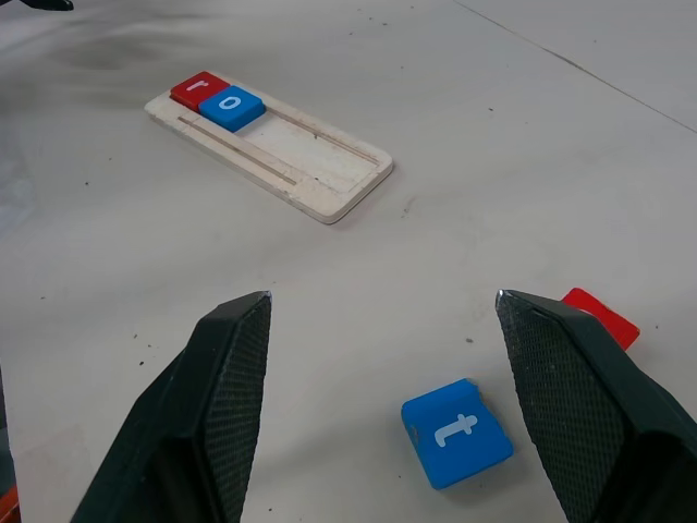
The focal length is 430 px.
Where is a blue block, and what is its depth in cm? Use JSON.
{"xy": [459, 440], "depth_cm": 14.8}
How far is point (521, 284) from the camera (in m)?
0.193
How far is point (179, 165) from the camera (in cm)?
25.6
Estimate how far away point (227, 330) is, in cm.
7.5
